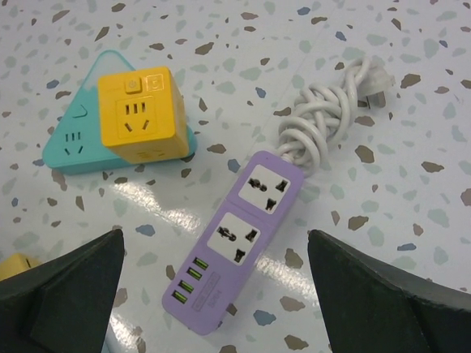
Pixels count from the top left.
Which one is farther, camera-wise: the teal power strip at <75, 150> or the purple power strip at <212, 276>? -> teal power strip
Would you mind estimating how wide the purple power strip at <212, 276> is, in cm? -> 4.8
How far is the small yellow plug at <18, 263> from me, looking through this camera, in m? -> 0.267
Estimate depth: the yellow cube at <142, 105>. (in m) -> 0.244
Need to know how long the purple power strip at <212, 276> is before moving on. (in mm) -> 155
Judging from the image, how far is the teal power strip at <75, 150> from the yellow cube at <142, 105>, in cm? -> 10.5
